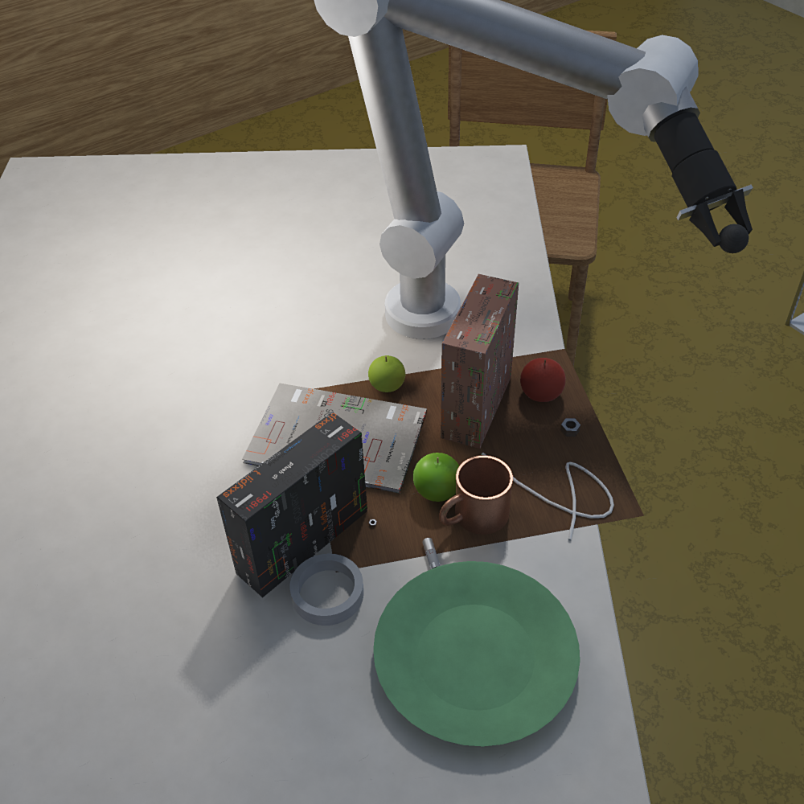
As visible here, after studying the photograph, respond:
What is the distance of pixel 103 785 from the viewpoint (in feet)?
3.728

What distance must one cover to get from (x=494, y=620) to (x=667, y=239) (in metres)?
2.242

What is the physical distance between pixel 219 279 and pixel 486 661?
90.4 cm

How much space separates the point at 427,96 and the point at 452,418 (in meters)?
2.748

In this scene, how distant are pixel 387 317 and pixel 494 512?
47.3 centimetres

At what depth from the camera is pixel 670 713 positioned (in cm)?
206.5

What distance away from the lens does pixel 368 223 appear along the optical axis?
74.75 inches

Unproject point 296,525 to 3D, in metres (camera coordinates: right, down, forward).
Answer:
(-0.140, 0.163, 1.280)

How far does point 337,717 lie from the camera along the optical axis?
118.9cm

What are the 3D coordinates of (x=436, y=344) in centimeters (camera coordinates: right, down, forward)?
(5.8, -9.8, 165.3)

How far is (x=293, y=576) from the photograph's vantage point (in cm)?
130.4

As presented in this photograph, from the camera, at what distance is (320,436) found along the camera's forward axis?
4.203ft

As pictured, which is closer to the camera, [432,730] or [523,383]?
[432,730]

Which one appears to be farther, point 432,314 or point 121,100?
point 121,100

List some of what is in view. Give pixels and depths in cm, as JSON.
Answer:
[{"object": "nut", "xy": [570, 424], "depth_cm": 151.1}, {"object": "box", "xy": [295, 502], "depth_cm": 125.0}]

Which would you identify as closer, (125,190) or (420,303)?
(420,303)

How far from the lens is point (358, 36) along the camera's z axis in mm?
1342

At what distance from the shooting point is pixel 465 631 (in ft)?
4.145
